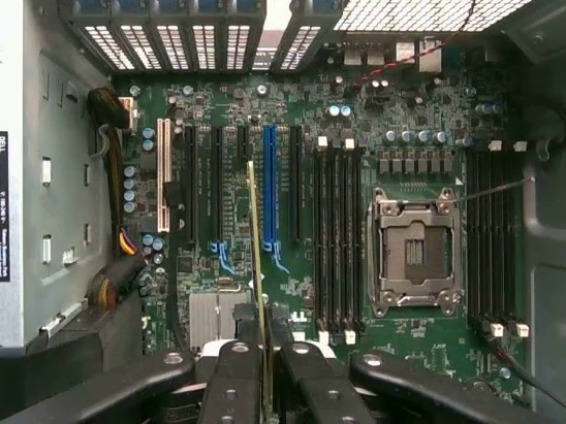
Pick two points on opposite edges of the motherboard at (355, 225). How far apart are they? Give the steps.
Actual size ≈ 31.4 cm
Edges: (128, 228), (520, 223)
Apparent size = sqrt((520 - 128)^2 + (228 - 223)^2) = 392 px
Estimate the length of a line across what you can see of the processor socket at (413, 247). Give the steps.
Actual size ≈ 8.3 cm
Edges: (413, 202), (415, 306)
Apparent size = sqrt((415 - 413)^2 + (306 - 202)^2) = 104 px
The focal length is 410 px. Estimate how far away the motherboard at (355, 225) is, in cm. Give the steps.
Distance = focal length * actual size / apparent size = 410 * 31.4 / 392 = 32.8 cm
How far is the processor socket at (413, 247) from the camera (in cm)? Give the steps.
Distance = focal length * actual size / apparent size = 410 * 8.3 / 104 = 32.7 cm
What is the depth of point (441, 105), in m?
0.328
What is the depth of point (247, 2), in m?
0.213
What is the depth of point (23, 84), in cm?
17.6
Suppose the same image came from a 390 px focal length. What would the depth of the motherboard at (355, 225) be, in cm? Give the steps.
Distance = focal length * actual size / apparent size = 390 * 31.4 / 392 = 31.2 cm
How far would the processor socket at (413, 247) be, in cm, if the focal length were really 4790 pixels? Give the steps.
Distance = focal length * actual size / apparent size = 4790 * 8.3 / 104 = 382.3 cm
